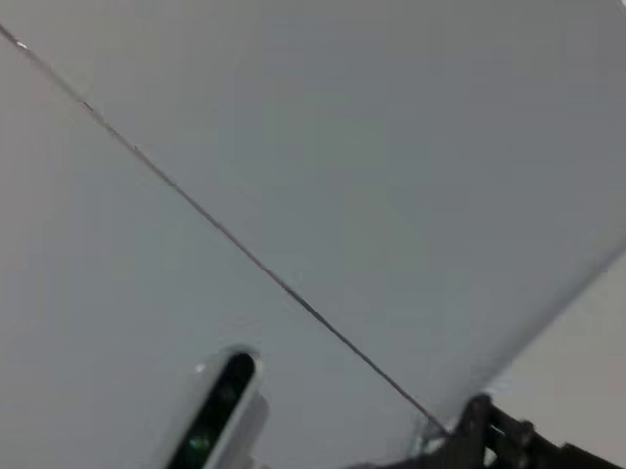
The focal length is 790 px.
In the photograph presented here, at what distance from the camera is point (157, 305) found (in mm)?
750

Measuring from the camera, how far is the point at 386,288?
77.7 cm

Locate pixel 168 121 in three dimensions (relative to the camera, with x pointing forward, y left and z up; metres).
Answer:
(0.727, 0.132, 0.103)

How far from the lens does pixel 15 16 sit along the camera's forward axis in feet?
2.307

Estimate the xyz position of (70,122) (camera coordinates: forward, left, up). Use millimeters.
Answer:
(718, 218, 101)

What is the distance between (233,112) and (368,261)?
7.56 inches

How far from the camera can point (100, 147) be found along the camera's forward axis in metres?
0.723

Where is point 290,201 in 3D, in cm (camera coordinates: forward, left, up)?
(75.1, 2.2, 3.2)

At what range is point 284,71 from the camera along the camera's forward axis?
0.733 metres

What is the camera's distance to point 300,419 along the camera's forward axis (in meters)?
0.786

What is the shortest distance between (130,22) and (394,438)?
473 mm

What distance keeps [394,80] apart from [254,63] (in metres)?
0.132

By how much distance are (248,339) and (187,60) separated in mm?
268

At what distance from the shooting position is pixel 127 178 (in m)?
0.730

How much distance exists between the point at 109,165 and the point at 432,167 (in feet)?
0.995

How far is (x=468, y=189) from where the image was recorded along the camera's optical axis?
2.532 feet

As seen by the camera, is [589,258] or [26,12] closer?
[26,12]

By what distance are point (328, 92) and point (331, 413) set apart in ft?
1.034

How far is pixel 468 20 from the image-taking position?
0.746 meters
